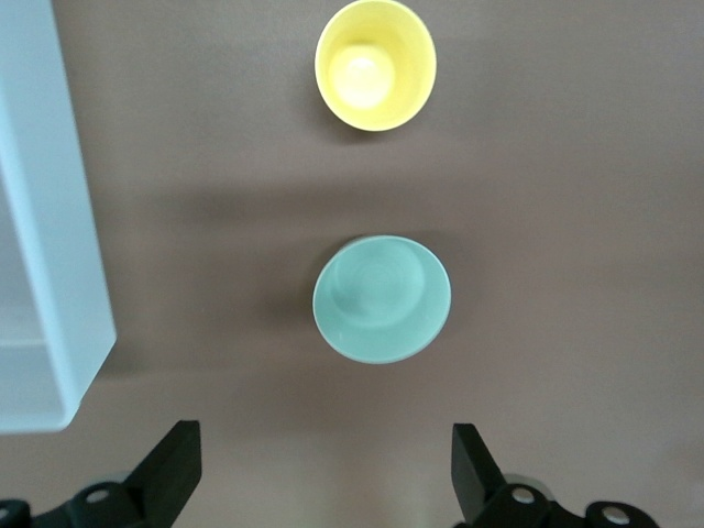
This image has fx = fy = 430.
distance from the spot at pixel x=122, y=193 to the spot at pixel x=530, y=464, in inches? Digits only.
21.5
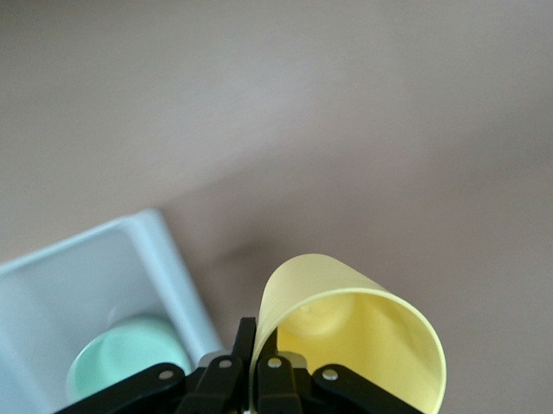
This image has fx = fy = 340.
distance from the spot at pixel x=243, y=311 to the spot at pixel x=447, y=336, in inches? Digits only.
11.3
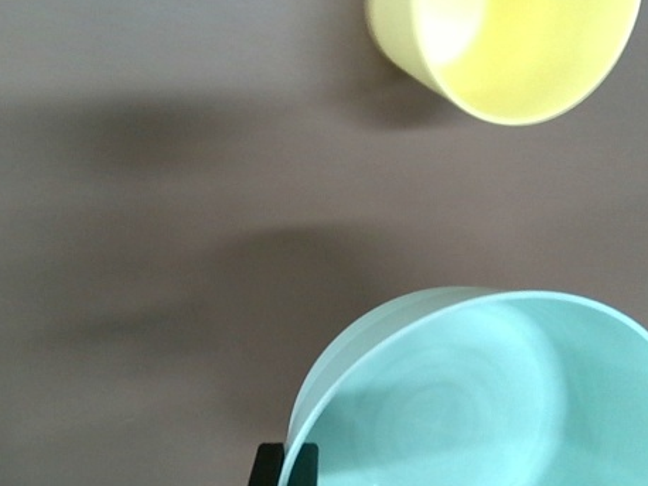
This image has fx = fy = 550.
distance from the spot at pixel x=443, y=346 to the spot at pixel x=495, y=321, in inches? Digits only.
0.8
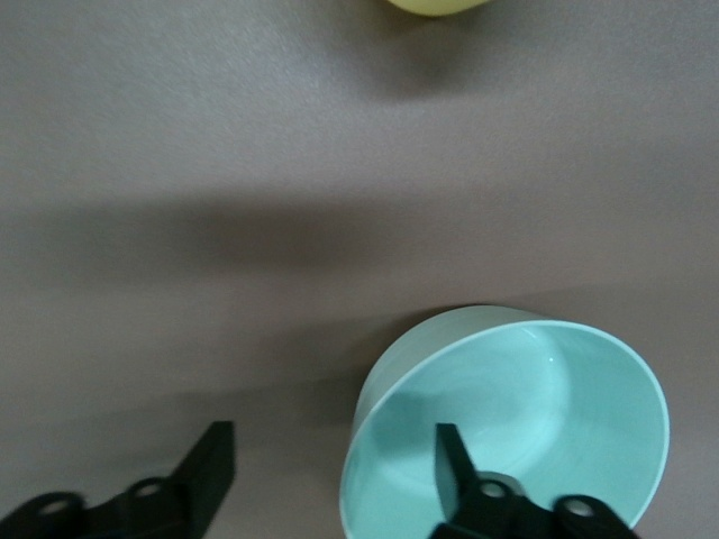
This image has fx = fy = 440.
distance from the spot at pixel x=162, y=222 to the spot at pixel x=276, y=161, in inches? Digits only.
1.8
